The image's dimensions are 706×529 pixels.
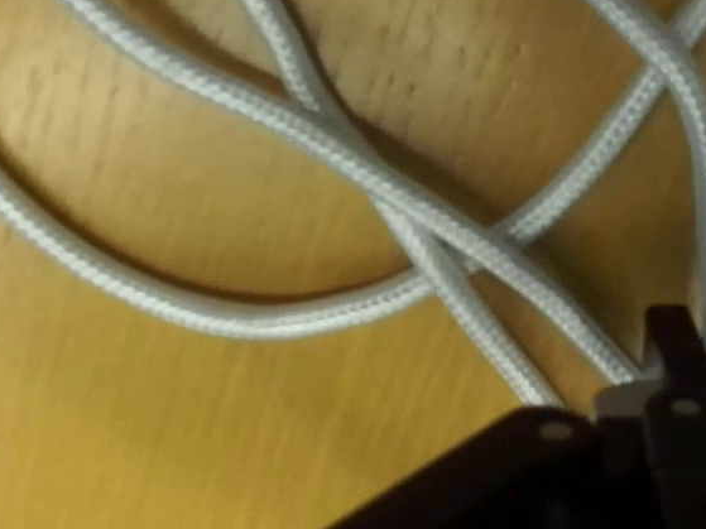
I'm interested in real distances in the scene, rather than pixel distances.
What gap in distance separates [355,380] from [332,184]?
0.041 meters

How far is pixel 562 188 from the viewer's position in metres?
0.171

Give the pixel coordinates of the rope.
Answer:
(329, 149)

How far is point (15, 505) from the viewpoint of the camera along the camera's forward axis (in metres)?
0.215

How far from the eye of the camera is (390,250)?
0.182 metres

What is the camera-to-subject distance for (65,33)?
179mm

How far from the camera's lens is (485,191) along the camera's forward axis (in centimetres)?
17.5

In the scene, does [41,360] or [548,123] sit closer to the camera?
[548,123]

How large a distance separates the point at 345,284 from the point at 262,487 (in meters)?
0.050

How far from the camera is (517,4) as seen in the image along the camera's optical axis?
16.3cm

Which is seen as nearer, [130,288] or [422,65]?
[422,65]

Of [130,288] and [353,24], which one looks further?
[130,288]

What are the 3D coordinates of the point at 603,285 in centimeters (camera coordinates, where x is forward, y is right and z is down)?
(17.8, 4.9, 0.4)

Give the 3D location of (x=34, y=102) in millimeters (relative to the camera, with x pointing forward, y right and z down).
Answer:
(184, -57, -30)

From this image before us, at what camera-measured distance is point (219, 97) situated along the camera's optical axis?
0.173 m

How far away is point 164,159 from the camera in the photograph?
18.4 centimetres

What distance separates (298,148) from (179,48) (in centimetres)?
2.7

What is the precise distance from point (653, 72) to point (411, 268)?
6.0 centimetres
